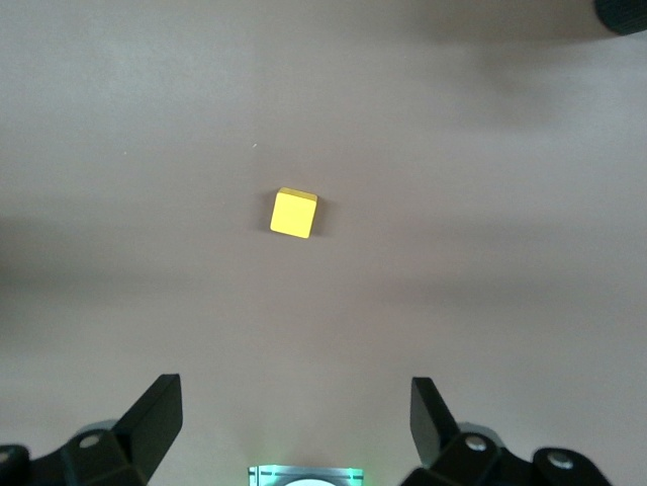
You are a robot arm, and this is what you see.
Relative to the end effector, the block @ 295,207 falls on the left.
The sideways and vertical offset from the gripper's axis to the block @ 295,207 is 0.02 meters to the left and 0.07 meters up.
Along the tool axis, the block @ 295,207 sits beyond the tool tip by 0.33 meters.
